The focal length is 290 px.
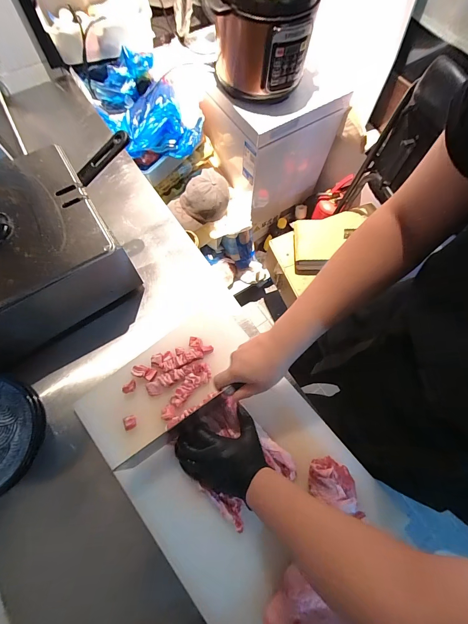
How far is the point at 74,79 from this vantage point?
850mm

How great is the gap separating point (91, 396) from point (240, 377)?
30.8 cm

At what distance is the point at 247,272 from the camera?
1298mm

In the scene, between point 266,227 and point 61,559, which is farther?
point 266,227

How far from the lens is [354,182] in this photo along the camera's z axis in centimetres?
102.0

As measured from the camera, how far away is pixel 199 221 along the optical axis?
104.5cm

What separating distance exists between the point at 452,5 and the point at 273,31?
0.448 meters

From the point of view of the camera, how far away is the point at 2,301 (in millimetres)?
456

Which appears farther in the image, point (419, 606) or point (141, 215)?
point (141, 215)

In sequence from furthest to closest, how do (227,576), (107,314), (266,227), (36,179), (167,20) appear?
(266,227) → (167,20) → (107,314) → (36,179) → (227,576)

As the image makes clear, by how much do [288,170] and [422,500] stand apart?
3.770 ft

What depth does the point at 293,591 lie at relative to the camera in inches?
16.64

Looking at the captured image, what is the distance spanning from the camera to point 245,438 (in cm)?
48.2

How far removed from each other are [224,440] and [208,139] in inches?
40.18

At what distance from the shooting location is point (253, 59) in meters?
0.789

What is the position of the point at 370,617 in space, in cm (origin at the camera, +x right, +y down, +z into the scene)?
(11.3, 25.4, 23.8)

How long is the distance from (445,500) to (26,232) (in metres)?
0.765

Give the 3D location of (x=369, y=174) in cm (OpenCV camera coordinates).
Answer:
(44.6, -45.1, 94.0)

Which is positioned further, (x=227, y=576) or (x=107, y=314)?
(x=107, y=314)

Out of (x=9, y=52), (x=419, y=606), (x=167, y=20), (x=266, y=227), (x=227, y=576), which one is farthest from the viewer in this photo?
(x=266, y=227)

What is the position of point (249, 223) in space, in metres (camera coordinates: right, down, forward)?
(0.060, -0.334, 1.081)

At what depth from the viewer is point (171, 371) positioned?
21.45 inches

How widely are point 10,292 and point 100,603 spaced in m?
0.552
